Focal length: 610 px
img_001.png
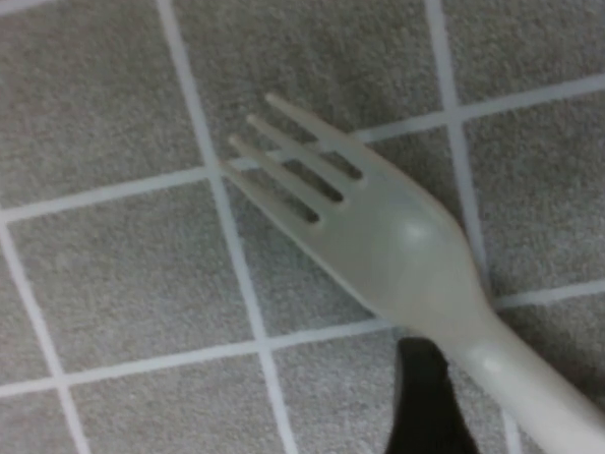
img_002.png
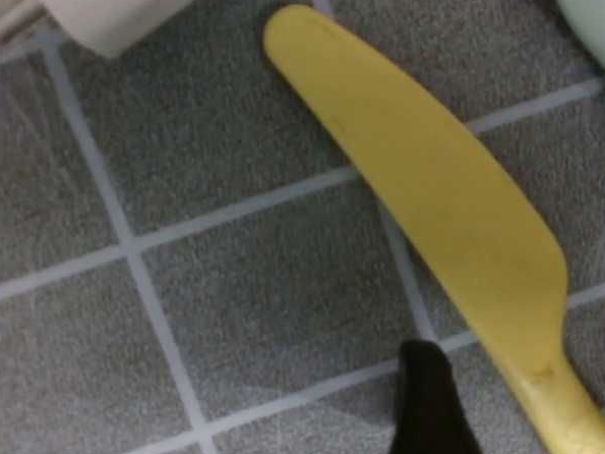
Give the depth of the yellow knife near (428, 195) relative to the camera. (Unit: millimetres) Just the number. 117
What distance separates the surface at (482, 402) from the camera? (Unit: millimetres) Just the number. 132
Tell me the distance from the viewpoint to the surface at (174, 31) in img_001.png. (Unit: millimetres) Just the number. 127
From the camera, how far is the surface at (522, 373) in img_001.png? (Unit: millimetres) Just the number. 122
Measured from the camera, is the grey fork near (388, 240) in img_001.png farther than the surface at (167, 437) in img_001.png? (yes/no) no
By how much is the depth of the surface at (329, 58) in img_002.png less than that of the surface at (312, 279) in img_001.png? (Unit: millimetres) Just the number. 24
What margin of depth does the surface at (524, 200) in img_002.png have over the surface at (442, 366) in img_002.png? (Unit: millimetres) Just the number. 21
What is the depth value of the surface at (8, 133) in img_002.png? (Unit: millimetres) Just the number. 117
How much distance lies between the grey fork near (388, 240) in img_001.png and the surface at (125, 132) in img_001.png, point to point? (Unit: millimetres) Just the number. 61
